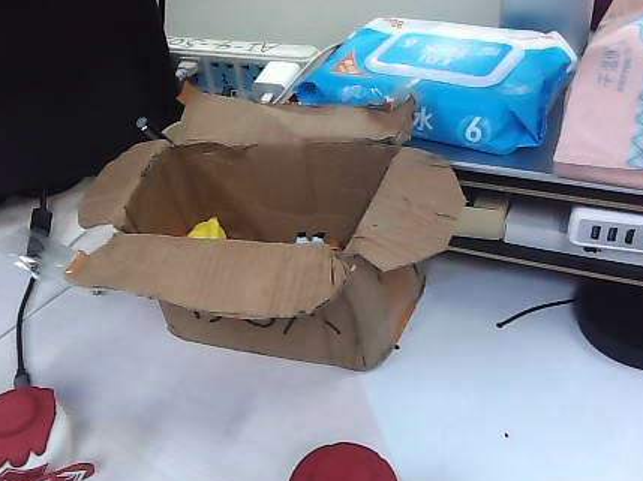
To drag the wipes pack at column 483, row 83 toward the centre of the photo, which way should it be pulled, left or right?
left
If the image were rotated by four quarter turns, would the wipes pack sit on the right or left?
right
